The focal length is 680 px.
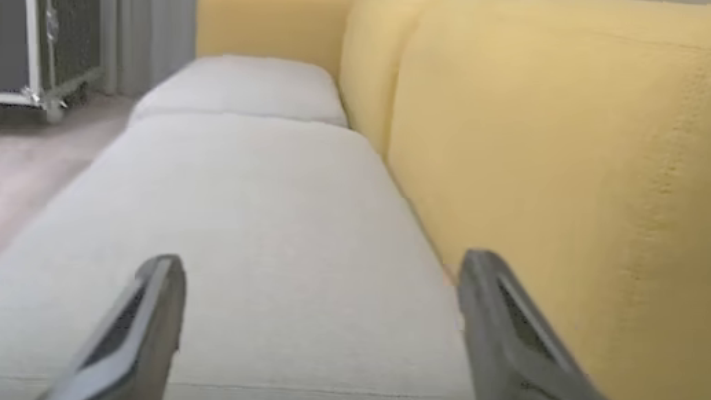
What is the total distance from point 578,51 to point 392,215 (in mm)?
399

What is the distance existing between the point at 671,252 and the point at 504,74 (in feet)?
1.245

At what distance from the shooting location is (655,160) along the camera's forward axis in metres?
0.530

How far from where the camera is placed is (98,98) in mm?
3319

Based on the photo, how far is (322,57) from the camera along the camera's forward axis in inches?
107.97

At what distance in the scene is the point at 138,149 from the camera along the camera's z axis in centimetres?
119.2

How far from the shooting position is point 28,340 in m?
0.574

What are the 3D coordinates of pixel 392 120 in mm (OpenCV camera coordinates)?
(83, -184, 1578)

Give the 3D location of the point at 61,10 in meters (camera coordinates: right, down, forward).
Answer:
(-1.170, -0.756, 2.633)

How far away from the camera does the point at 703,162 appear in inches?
20.17

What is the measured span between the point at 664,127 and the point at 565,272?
150 millimetres

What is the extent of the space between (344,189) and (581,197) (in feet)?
1.729

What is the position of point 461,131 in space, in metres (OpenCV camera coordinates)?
(0.152, -0.100, 0.996)

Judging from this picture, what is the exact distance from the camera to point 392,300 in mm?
720

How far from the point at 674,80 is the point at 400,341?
325mm

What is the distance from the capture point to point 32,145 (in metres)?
2.419

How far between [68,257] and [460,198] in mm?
516

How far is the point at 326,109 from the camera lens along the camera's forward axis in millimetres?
1870
